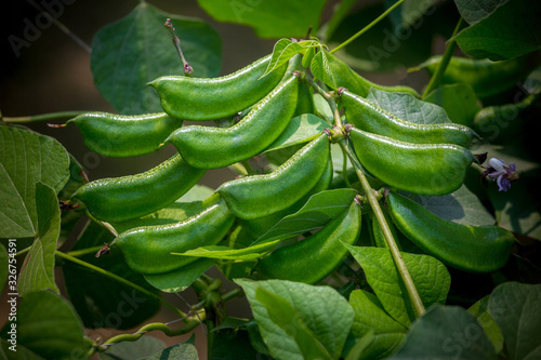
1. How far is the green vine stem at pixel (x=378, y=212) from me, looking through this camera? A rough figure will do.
I'd say 11 inches.
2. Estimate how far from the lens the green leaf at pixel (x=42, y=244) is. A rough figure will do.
11 inches from the camera.
